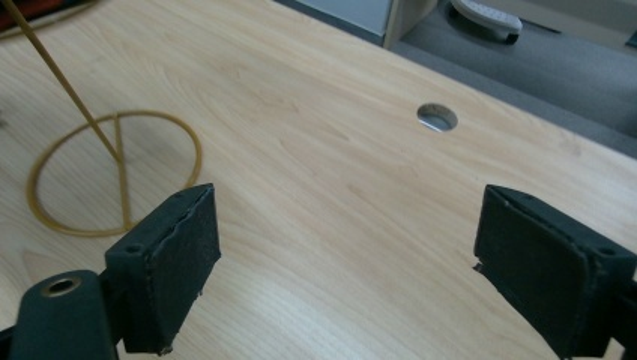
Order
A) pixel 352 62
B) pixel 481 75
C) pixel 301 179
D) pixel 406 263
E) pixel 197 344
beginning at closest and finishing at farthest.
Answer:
pixel 197 344 < pixel 406 263 < pixel 301 179 < pixel 352 62 < pixel 481 75

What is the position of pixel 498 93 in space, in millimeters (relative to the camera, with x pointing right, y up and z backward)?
(781, 373, -1408)

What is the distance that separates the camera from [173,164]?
0.339 m

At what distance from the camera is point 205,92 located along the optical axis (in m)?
0.409

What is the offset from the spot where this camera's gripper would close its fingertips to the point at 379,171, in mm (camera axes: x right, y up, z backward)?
(56, 15, -234)

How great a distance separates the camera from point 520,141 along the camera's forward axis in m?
0.388

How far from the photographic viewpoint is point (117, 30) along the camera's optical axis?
483 mm

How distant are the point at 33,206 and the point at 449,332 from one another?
1.243 feet

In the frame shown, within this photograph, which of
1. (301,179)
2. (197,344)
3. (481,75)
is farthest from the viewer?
(481,75)

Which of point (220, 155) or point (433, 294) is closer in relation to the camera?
point (433, 294)

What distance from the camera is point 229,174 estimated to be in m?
0.335

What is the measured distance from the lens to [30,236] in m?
0.282

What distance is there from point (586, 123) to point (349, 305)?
1.551 m

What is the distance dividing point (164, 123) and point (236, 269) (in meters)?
0.201

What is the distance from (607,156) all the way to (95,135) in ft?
1.925

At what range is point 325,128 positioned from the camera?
0.381 m

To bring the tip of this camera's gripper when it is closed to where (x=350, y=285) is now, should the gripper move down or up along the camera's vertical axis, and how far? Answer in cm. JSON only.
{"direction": "down", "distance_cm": 8.2}

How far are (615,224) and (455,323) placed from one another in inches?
8.32

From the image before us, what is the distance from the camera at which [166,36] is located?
0.480 metres

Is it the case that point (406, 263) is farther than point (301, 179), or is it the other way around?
point (301, 179)

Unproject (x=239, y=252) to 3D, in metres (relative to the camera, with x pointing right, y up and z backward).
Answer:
(-0.069, -0.064, -0.286)

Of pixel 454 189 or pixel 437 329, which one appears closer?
pixel 437 329

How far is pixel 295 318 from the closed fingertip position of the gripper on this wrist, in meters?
0.178

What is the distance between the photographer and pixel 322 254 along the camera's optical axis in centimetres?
28.8

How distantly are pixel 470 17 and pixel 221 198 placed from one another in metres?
1.830

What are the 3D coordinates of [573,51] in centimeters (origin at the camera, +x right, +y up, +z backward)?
(130.7, 65.6, -165.9)

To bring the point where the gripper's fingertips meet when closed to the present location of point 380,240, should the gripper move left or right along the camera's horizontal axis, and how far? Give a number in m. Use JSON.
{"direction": "right", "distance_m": 0.049}
